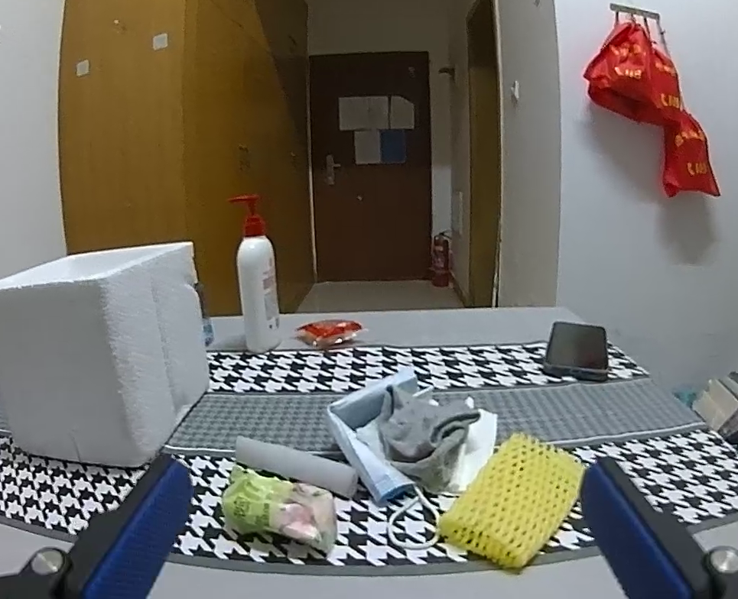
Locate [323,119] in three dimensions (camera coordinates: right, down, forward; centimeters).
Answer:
(-39.9, -157.5, 387.9)

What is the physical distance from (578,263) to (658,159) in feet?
1.572

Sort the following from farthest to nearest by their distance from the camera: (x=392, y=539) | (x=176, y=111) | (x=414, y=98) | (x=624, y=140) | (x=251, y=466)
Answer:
1. (x=414, y=98)
2. (x=176, y=111)
3. (x=624, y=140)
4. (x=251, y=466)
5. (x=392, y=539)

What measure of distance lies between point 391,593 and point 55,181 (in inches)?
75.51

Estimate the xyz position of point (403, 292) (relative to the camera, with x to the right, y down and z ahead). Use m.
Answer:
(0.278, -0.059, 3.792)

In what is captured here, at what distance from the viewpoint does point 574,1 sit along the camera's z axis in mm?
1215

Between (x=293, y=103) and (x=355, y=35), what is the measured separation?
1040mm

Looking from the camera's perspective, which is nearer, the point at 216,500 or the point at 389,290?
the point at 216,500

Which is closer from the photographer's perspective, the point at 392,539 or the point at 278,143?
the point at 392,539

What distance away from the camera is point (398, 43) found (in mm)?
3665

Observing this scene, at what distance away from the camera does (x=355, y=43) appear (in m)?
3.691

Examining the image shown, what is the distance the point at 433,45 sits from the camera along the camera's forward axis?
364.8 centimetres

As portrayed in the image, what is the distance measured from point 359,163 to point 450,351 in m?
3.613

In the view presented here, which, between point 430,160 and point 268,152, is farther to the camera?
point 430,160

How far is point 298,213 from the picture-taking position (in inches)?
140.21

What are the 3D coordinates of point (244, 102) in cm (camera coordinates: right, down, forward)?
(-62.8, -99.3, 215.5)

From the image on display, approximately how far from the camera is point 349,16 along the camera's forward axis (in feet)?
11.884

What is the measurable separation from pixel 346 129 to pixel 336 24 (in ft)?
3.313

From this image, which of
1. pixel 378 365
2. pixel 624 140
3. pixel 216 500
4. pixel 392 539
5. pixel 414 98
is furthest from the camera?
pixel 414 98

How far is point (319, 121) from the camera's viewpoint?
3885 mm

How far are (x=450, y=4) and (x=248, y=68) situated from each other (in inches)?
87.11

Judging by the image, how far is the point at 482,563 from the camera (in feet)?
0.791

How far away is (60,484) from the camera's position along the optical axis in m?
0.311
